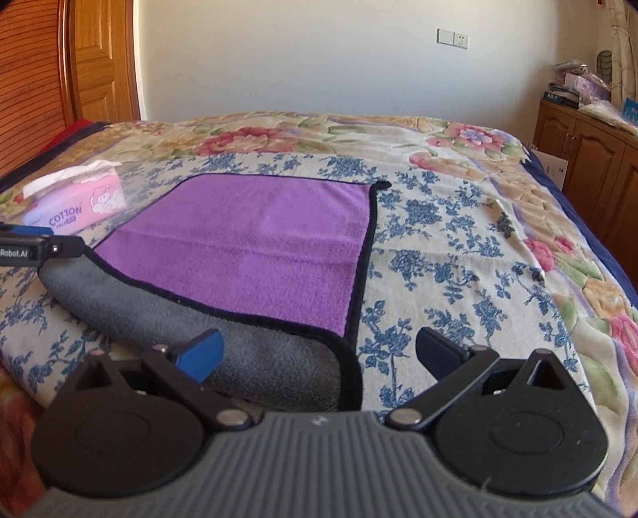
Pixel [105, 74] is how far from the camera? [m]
The camera is 1.151 m from pixel [105, 74].
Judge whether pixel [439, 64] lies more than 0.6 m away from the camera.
Yes.
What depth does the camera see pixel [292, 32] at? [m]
About 1.244 m from the camera.
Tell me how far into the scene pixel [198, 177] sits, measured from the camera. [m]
Approximately 0.424 m.
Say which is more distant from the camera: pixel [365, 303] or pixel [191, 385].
I think pixel [365, 303].
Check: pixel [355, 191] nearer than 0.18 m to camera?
No.
